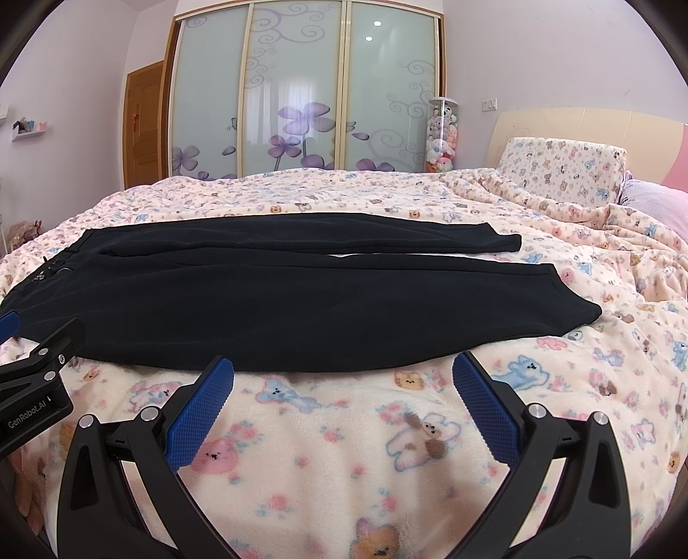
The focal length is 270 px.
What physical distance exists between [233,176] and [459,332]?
239.8 centimetres

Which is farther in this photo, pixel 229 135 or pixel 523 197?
pixel 229 135

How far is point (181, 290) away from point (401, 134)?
236.2 cm

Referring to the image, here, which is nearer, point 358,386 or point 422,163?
point 358,386

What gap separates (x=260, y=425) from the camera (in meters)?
0.12

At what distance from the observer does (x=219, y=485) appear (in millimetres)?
82

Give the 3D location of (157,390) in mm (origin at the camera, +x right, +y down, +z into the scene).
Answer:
(-125, 75, 134)

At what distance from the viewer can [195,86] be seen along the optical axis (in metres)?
1.65

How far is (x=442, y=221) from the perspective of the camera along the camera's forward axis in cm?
54.0

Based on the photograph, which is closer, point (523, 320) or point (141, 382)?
point (141, 382)

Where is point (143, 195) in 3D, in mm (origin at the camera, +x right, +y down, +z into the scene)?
(-772, -321, 767)

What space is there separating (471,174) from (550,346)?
3.840ft

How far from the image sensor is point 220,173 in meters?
2.08

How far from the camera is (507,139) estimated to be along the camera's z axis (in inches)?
44.61

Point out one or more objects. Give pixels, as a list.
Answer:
- pillow (563, 168)

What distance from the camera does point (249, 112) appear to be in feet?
6.10

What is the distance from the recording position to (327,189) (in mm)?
937

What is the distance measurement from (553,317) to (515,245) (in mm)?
220
